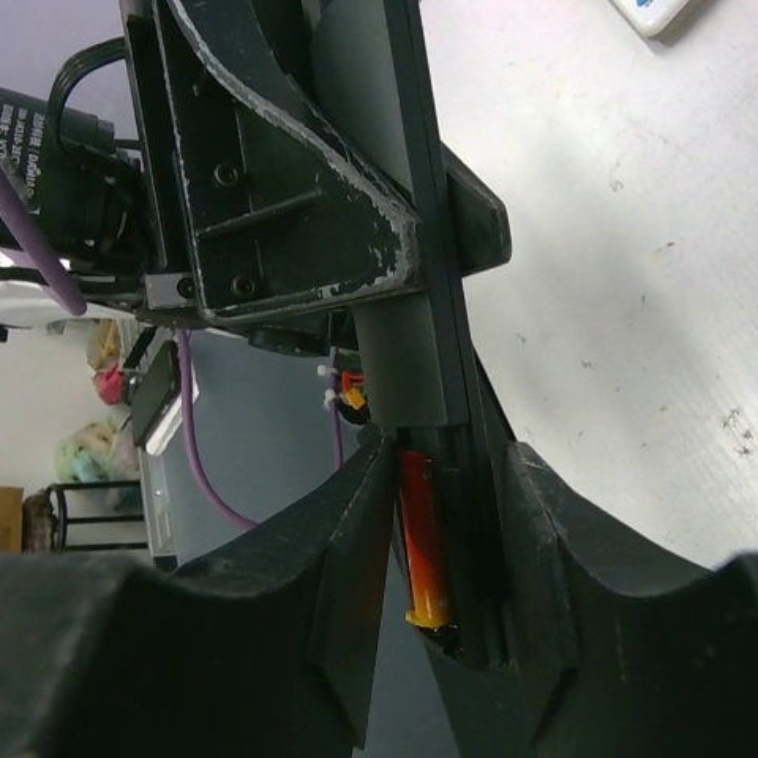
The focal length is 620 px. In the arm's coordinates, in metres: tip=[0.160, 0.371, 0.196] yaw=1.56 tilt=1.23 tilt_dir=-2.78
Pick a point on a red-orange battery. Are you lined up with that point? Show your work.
Red-orange battery: at (422, 529)
Where the gripper would land, going straight down: (447, 455)
Offset right in the picture: about 0.001 m
Offset up in the picture: about -0.017 m
Picture right, in the arm's axes = (cos(yaw), sin(yaw)) = (cos(1.56), sin(1.56)) = (0.011, 1.000)
Picture up, in the arm's axes = (-sin(yaw), cos(yaw)) = (-1.000, 0.011)
Move = offset right * picture right + offset up * picture up = 0.001 * (0.011, 1.000) + (-0.017) * (-1.000, 0.011) = (0.017, 0.001) m
Goal = tip + move = (0.160, 0.371) + (0.017, 0.001) = (0.177, 0.372) m
Length of the move = sqrt(0.017^2 + 0.001^2) = 0.017 m
Lined up (within 0.02 m)? 0.017 < 0.02, so yes
